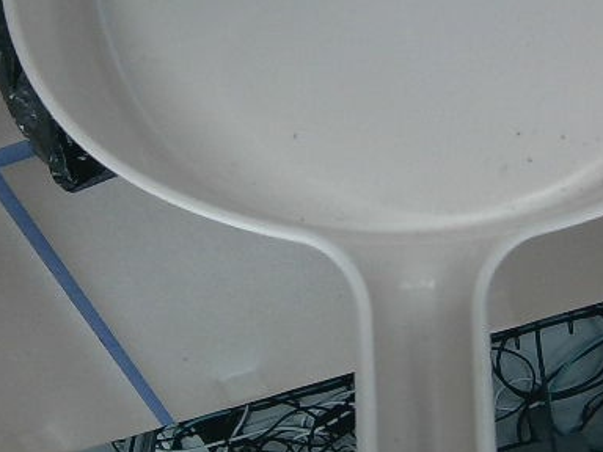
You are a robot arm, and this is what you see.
Input: Of point (547, 262) and point (264, 124), which is a longer way from the camera? Reply in plain English.
Output: Point (547, 262) lies farther out.
Input: Tell me the distance from the viewpoint to point (413, 355). Reply in plain English.
Output: Estimated at 161 millimetres.
Input: I'm trying to figure out if point (544, 294) or point (493, 240) is closer to the camera. Which? Reply in plain English.
Output: Point (493, 240).
Input: Range to point (154, 99)? Reply in plain English.
Output: It's 222 millimetres away.
Input: What's the distance from my viewpoint to point (62, 25)? Reply in plain English.
Output: I'd say 210 millimetres.
Input: Could you work out the distance between point (154, 99) and point (62, 25)? Reply in plain English.
Output: Around 30 millimetres.
Input: How far apart are point (413, 355) and point (264, 124) in real space, point to point? Reply in plain English.
Output: That's roughly 92 millimetres.
